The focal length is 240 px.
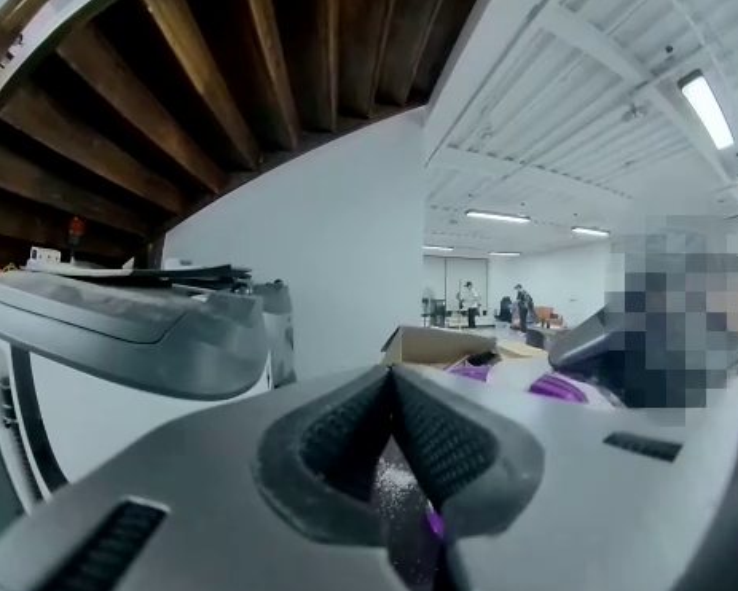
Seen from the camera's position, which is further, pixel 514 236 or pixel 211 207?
pixel 514 236

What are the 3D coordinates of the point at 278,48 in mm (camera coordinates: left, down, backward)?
(395, -962, -627)

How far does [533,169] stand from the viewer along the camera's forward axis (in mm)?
2229

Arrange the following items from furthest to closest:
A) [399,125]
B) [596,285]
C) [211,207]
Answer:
1. [596,285]
2. [399,125]
3. [211,207]

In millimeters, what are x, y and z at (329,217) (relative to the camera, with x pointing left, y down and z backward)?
(260, -493, -1471)

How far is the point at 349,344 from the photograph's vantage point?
1.64 meters

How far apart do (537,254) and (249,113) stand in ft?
19.11

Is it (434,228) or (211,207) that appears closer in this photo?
(211,207)

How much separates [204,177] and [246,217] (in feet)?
1.13

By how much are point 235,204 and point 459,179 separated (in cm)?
266.9

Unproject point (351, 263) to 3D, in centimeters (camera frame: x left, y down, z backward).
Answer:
(11.5, -20.5, -155.5)

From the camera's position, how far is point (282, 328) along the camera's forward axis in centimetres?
104.2

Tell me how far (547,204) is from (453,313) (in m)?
2.93

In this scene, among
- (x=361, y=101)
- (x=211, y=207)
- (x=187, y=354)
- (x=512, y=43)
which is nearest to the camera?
(x=187, y=354)

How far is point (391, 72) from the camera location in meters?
1.05

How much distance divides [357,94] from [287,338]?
1407 millimetres

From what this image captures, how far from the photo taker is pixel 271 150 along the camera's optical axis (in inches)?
50.50

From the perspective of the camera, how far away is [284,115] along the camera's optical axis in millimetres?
961

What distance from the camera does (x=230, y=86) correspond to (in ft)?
2.40

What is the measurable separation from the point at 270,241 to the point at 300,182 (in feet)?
1.38

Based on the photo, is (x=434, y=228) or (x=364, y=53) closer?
(x=364, y=53)

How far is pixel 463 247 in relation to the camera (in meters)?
4.46

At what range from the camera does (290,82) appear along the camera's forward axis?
87.4 centimetres
